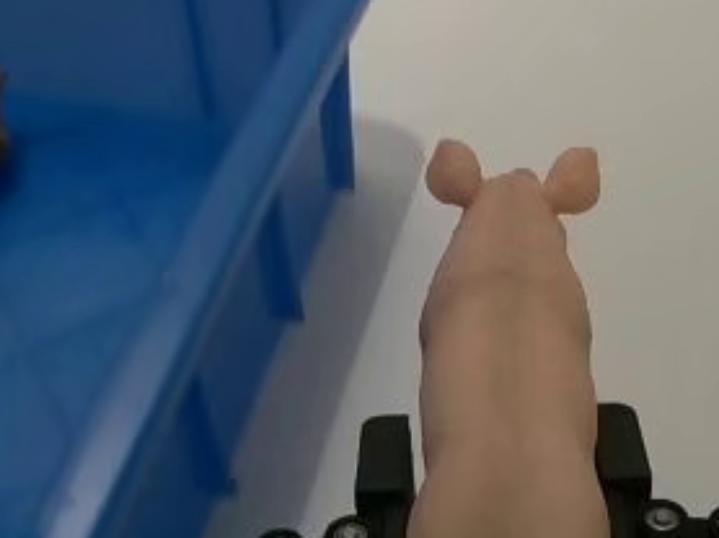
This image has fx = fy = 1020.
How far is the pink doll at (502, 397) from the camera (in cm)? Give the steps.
True size ≈ 2.7 cm
Edges: (420, 397), (596, 397)
Apparent size = 596 - 420 = 176 px
Depth = focal length · true size / apparent size = 1020 · 2.7 / 176 = 15.6 cm
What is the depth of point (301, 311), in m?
0.24
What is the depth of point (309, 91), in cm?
20.4
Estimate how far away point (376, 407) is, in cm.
23.3
